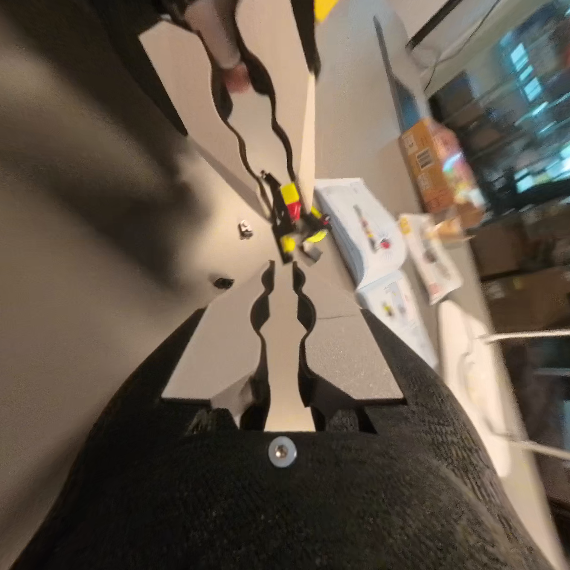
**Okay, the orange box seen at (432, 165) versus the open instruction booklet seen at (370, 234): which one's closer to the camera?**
the open instruction booklet

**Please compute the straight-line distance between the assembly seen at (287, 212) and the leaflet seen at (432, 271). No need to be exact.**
0.31 m

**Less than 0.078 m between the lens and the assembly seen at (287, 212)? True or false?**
false

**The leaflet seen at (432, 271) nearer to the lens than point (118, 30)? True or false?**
false

